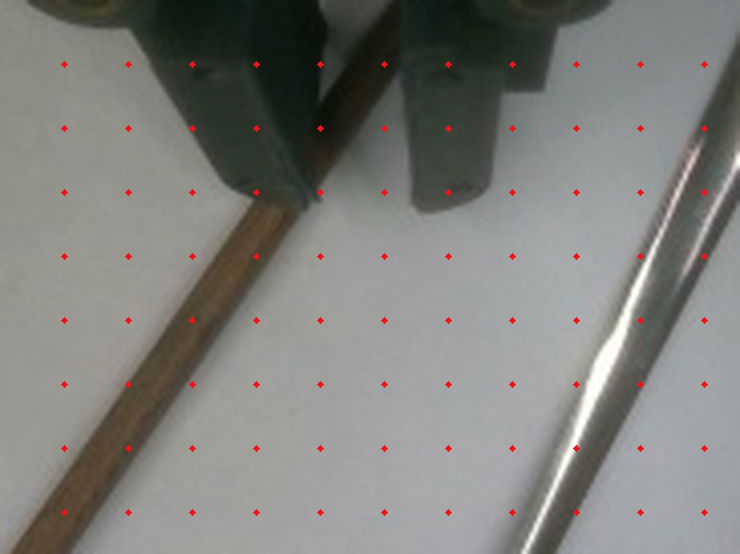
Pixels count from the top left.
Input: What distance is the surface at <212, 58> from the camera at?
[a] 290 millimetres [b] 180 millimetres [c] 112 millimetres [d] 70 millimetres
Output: d
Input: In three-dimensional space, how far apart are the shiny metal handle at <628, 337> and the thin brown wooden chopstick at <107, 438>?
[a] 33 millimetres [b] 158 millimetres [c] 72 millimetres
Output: c
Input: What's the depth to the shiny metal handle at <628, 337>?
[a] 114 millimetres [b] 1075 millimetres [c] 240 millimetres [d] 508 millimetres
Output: a
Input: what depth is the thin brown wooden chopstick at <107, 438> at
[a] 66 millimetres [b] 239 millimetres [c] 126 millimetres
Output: c
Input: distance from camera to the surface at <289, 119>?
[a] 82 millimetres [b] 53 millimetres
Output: a
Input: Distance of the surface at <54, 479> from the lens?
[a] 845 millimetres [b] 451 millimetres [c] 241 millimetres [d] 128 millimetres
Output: d
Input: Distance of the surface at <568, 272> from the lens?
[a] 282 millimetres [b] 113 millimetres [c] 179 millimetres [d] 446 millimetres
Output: b
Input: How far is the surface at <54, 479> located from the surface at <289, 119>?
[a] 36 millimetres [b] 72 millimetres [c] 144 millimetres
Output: b
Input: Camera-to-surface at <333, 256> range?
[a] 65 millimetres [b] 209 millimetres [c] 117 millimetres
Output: c
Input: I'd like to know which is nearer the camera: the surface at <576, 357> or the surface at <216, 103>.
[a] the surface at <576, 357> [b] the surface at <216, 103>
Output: b
